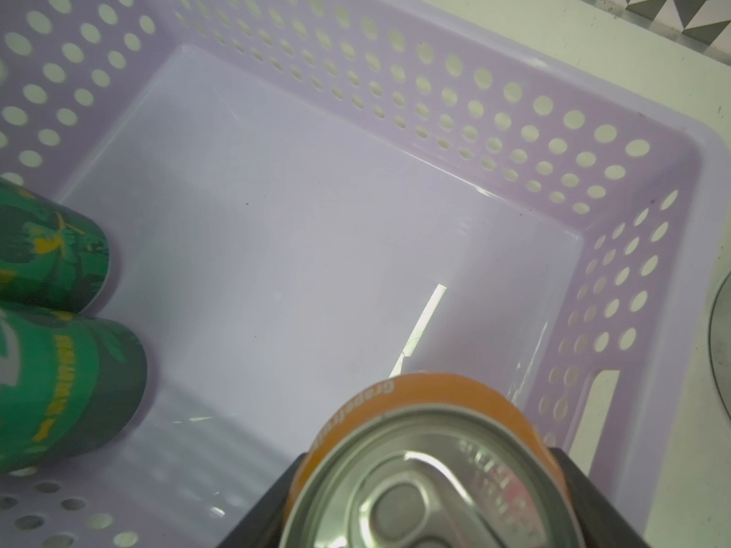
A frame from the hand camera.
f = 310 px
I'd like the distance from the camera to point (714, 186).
103 mm

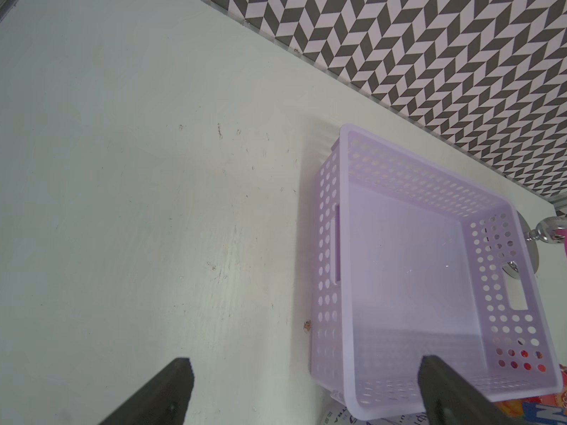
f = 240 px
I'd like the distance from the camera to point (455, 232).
419 mm

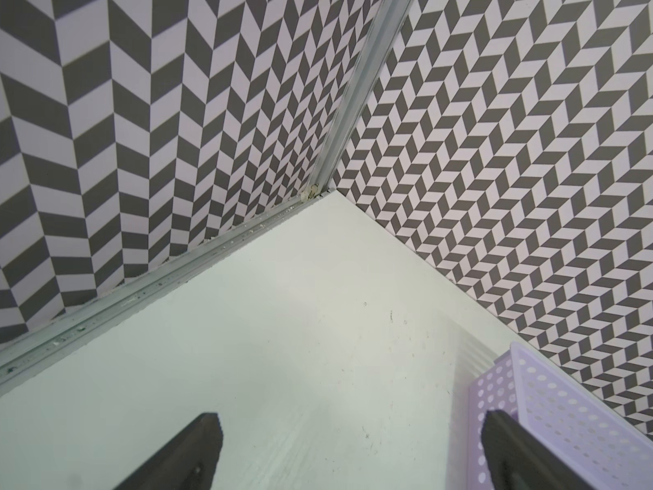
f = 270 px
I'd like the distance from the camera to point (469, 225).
471 mm

